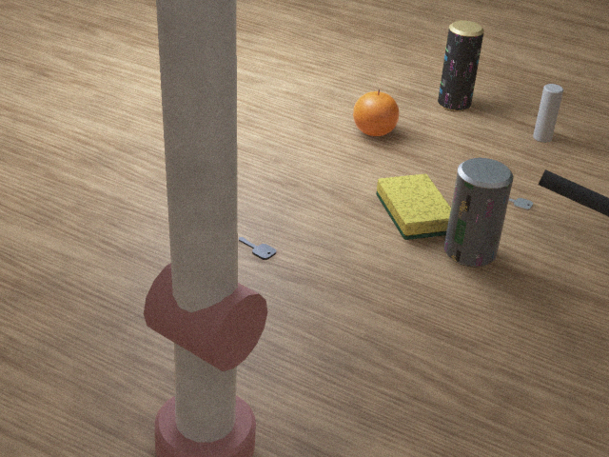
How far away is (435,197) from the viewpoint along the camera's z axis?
1.289 metres

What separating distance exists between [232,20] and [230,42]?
0.050 ft

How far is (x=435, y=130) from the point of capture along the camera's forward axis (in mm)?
1492

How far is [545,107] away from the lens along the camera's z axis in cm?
145.1

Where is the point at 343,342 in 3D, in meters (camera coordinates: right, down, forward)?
(0.042, 0.125, 1.081)

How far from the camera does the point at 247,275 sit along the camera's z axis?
46.01 inches

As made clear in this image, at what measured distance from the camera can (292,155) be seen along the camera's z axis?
4.610 ft

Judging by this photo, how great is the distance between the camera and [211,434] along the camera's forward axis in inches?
35.32

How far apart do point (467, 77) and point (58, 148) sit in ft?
2.042

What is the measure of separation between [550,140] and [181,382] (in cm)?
82.4

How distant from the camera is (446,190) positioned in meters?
1.353

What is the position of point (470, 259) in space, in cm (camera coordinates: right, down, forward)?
(20.3, 3.8, 120.0)

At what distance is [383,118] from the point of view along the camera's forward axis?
1.427 metres

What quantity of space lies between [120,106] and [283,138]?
0.852ft

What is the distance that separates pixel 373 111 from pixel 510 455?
0.617m

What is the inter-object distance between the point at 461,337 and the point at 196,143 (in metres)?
0.497

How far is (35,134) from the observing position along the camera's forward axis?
4.623 feet

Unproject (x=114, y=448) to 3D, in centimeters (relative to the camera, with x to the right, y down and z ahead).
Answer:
(-18.1, 21.0, 93.5)
